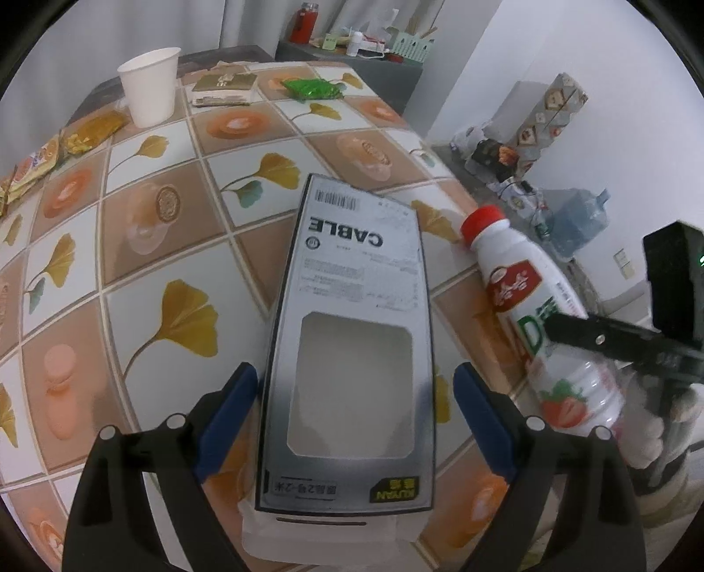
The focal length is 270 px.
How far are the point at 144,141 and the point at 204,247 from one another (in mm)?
174

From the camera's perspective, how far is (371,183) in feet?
0.716

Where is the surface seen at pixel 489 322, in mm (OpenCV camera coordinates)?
(103, 20, 184)

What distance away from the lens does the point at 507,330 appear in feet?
0.583

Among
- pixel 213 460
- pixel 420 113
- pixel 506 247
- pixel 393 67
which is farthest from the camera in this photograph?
pixel 420 113

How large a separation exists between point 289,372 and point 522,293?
0.504ft

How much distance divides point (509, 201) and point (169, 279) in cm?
149.3

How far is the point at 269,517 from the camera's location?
87 millimetres

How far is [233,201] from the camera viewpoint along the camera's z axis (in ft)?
0.568

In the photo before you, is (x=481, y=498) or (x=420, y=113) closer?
(x=481, y=498)

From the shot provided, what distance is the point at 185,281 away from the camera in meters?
0.138

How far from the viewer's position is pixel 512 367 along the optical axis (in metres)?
0.173

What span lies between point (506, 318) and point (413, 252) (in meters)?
0.087

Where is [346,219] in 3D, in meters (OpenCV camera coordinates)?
(-0.003, -0.044, 0.152)

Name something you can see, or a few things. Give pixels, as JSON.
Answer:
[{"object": "cable box", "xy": [352, 334]}]

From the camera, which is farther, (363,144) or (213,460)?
(363,144)

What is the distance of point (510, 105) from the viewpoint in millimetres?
1129

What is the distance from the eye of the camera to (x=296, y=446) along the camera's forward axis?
0.330ft
